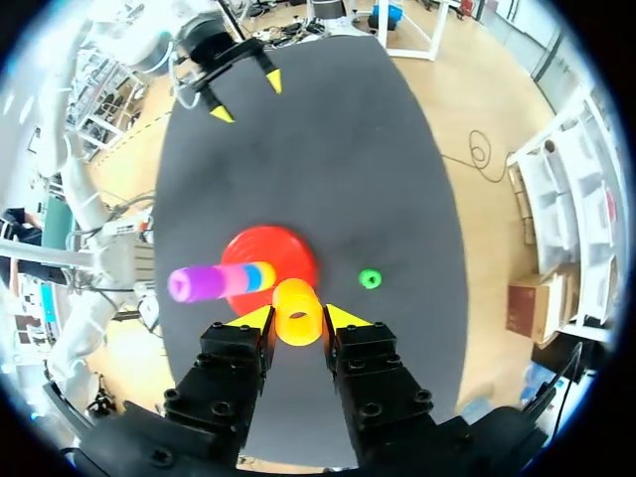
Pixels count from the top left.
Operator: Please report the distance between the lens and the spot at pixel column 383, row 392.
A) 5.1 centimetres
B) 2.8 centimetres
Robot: A
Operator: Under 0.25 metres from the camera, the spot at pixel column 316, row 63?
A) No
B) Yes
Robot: A
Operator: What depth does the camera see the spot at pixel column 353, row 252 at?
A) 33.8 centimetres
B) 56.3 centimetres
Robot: A
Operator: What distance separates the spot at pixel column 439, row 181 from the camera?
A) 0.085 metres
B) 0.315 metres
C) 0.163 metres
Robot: B
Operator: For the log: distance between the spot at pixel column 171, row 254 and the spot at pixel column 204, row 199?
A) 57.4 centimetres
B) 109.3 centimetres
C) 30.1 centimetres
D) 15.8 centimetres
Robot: D
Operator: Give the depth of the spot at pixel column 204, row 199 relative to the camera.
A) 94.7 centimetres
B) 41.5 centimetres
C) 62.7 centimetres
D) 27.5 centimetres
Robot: B
